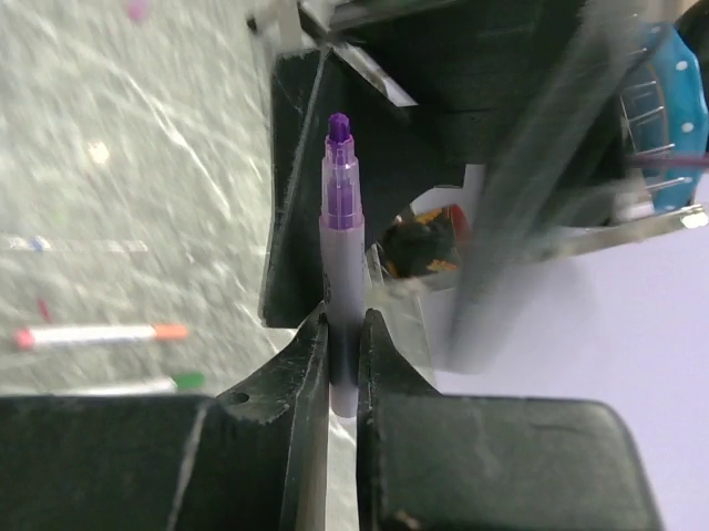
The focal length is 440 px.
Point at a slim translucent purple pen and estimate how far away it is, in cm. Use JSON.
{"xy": [340, 218], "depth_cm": 9.8}
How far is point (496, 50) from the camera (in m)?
0.110
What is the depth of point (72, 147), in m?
0.344
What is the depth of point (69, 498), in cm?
2.9
